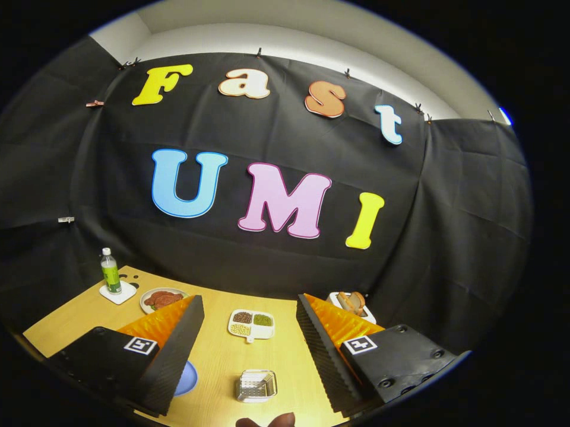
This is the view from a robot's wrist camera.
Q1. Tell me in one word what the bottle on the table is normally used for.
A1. Drinking

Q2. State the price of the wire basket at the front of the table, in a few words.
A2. Can't tell from the photo.

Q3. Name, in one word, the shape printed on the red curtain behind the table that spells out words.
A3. Black (curtain)

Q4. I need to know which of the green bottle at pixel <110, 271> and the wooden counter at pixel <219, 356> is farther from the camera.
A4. the green bottle

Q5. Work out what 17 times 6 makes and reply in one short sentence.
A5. 17 times 6 makes 102.

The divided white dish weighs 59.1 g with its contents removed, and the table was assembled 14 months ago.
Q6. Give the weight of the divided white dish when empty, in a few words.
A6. 59.1 g

